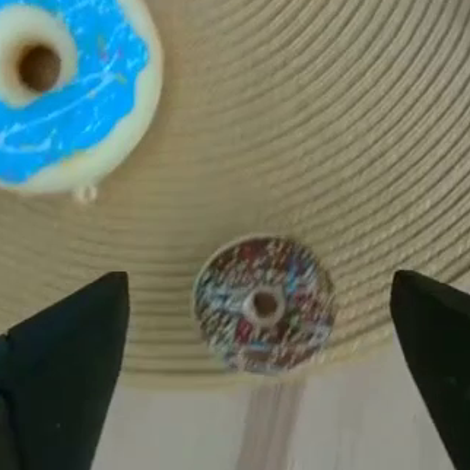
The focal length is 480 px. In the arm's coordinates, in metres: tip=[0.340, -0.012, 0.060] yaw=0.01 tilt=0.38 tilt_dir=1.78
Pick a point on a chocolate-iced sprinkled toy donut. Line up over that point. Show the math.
Chocolate-iced sprinkled toy donut: at (263, 289)
Where the gripper would land: (271, 276)
Offset right in the picture ≈ -0.003 m
Offset up in the picture ≈ -0.005 m
Picture right, in the arm's axes = (cos(yaw), sin(yaw)) = (cos(0.01), sin(0.01)) = (1.000, 0.010)
Picture up, in the arm's axes = (-sin(yaw), cos(yaw)) = (-0.010, 1.000)
Move = offset right * picture right + offset up * picture up = -0.003 * (1.000, 0.010) + (-0.005) * (-0.010, 1.000) = (-0.003, -0.005) m
Goal = tip + move = (0.340, -0.012) + (-0.003, -0.005) = (0.337, -0.017) m
Length of the move = sqrt((-0.003)^2 + (-0.005)^2) = 0.006 m
Lined up already (within 0.02 m)? 0.006 < 0.02, so yes
